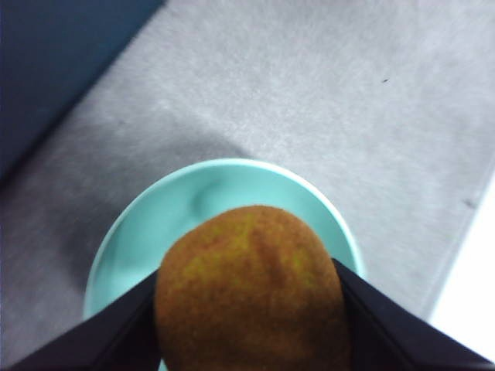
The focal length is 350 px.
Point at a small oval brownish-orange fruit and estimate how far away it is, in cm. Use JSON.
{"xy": [250, 301], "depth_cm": 8.1}
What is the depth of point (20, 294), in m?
0.18
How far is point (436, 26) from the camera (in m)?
0.27
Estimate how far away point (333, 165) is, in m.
0.23
